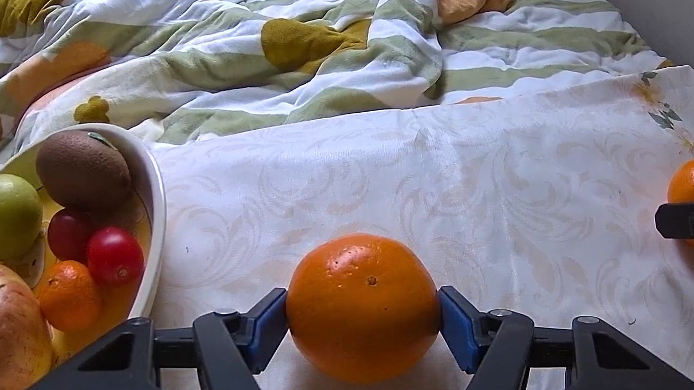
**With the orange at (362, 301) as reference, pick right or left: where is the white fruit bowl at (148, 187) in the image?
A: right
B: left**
B

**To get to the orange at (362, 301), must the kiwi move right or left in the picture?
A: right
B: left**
A

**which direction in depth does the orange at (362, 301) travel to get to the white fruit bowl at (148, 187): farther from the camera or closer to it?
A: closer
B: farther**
B

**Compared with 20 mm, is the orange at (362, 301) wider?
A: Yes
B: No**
A

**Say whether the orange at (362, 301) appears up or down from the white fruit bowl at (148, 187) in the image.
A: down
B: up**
A

